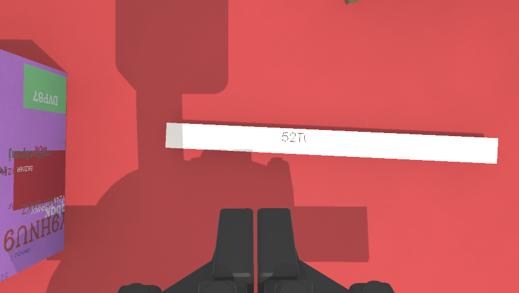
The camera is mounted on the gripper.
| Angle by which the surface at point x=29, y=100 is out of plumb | 0 degrees |
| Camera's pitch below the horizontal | 89 degrees |
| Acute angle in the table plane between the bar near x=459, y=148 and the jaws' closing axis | 3 degrees |
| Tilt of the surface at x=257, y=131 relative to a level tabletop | 0 degrees |
